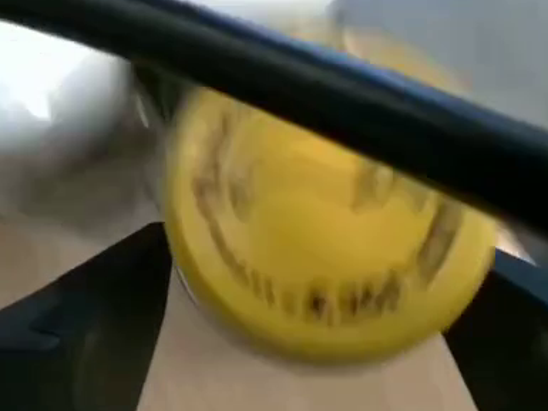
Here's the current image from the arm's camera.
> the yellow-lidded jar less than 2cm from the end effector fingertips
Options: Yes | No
No
